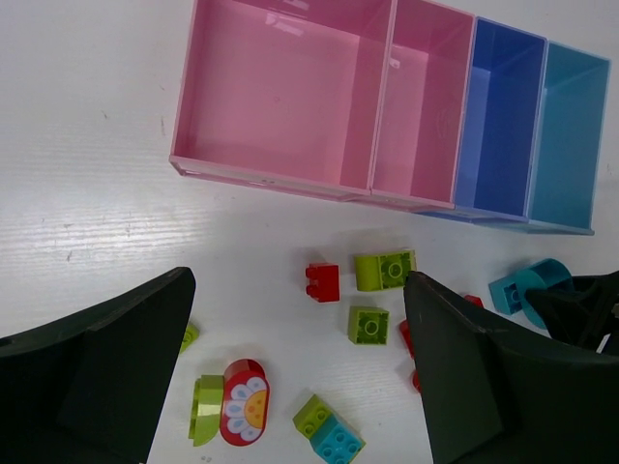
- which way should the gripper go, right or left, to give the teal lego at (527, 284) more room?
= left
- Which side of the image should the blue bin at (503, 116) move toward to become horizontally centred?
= left
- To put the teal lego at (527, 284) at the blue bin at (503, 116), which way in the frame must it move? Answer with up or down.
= up
